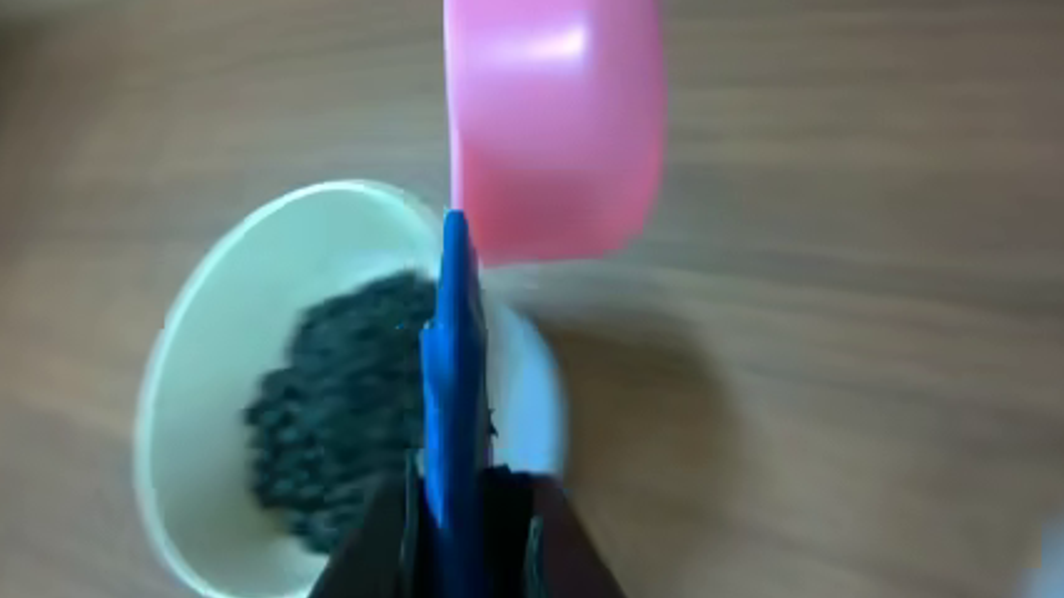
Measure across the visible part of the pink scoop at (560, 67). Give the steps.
Actual size ≈ 3.5 cm
Endpoints: (446, 72), (660, 63)
Apparent size = √((660 - 446)² + (72 - 63)²) = 214 px
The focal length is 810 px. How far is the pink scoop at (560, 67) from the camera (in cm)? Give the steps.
Depth = focal length · actual size / apparent size = 810 · 3.5 / 214 = 13.2 cm
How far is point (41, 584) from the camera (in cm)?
50.7
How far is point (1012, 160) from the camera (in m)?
0.303
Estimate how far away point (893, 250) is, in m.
0.313
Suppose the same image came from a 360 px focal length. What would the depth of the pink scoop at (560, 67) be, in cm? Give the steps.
Depth = focal length · actual size / apparent size = 360 · 3.5 / 214 = 5.9 cm
